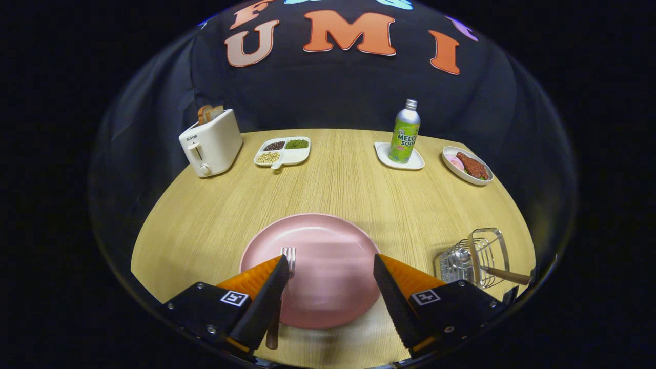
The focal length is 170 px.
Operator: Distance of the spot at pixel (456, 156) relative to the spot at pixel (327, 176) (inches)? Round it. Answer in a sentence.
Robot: The distance of the spot at pixel (327, 176) from the spot at pixel (456, 156) is about 17 inches.
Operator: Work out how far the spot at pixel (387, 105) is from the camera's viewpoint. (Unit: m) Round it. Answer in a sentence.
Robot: The z-distance from the camera to the spot at pixel (387, 105) is 0.56 metres.
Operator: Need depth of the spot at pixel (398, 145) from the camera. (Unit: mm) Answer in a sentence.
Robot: The distance between the lens and the spot at pixel (398, 145) is 390 millimetres.
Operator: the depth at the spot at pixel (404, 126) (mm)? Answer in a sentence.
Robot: The camera sees the spot at pixel (404, 126) at a depth of 342 millimetres.
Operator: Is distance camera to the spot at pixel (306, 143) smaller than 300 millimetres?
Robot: no
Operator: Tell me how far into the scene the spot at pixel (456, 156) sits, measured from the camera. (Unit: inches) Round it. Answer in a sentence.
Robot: In camera coordinates, the spot at pixel (456, 156) has a depth of 17 inches.
